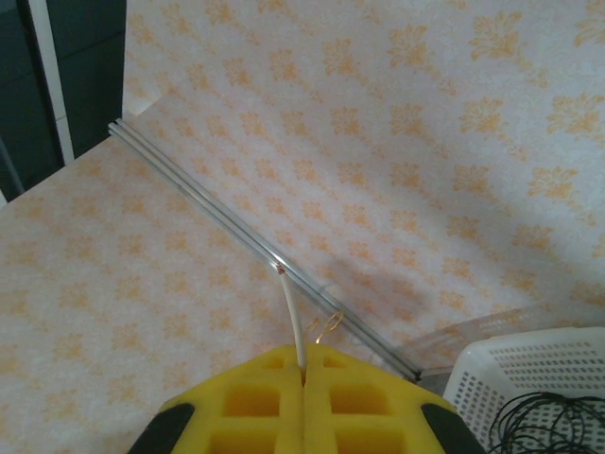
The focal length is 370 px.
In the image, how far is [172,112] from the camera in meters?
0.747

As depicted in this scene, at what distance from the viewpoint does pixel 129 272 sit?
758mm

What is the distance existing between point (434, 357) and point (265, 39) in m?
0.756

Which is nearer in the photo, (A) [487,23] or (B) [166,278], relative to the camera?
(A) [487,23]

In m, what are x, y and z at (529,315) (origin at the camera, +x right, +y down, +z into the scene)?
(0.378, 0.155, 0.620)

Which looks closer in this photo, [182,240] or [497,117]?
[497,117]

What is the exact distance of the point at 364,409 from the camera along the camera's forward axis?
0.073m

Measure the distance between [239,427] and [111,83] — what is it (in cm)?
407.4

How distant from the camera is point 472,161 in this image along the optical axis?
491 millimetres

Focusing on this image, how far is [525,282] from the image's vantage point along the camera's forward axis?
1.906ft

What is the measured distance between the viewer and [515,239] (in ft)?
1.766

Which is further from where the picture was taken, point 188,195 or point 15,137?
point 15,137

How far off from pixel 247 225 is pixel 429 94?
1.795ft

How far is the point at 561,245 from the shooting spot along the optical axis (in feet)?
1.657

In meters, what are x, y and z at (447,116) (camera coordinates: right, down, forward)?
(0.180, -0.136, 0.468)

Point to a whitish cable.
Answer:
(295,322)

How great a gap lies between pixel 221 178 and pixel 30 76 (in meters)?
2.196

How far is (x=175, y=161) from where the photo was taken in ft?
2.835
